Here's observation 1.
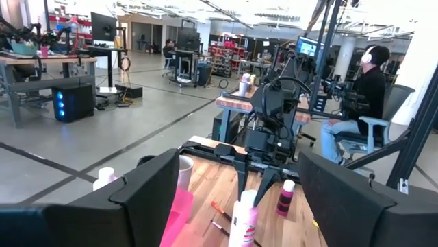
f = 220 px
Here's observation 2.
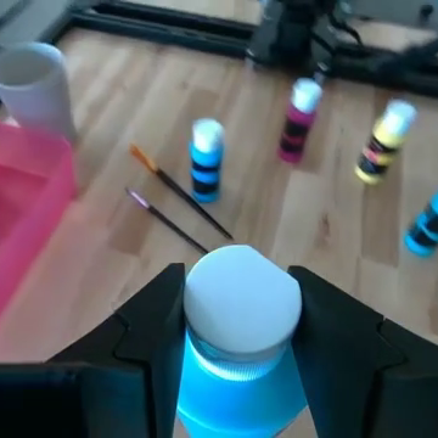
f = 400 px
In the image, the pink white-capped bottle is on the right.
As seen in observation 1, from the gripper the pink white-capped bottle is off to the left.
